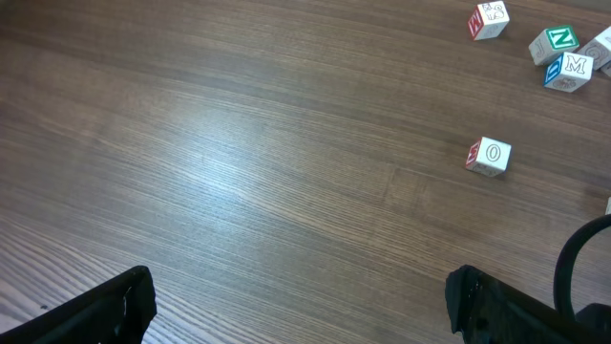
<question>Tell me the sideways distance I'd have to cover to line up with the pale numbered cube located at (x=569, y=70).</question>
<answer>0.294 m right.</answer>
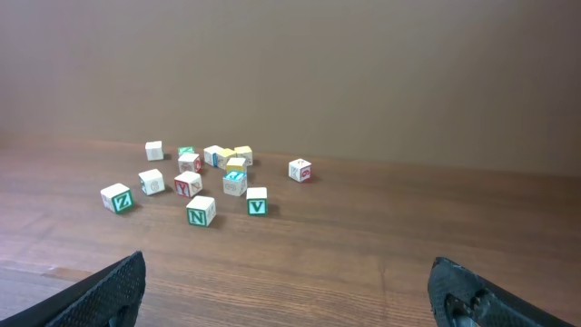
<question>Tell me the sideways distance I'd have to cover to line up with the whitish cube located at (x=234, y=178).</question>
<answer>0.089 m left.</answer>
